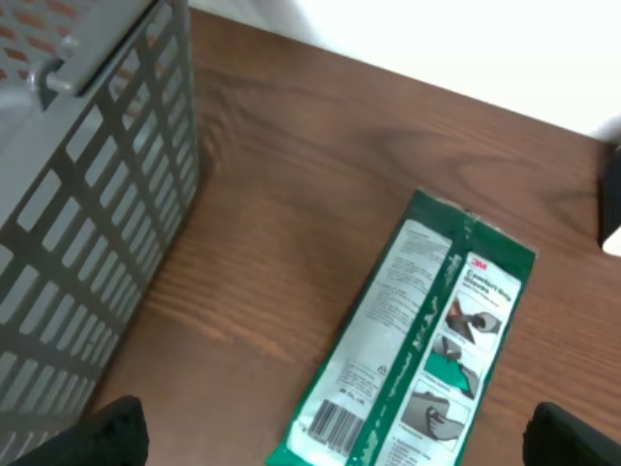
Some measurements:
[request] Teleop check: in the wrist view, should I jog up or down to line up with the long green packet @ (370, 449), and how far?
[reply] down: 21.6 centimetres
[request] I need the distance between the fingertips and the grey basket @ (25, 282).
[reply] 17.3 centimetres
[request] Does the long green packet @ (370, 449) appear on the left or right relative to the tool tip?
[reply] right
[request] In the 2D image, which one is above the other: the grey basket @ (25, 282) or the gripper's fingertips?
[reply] the grey basket @ (25, 282)
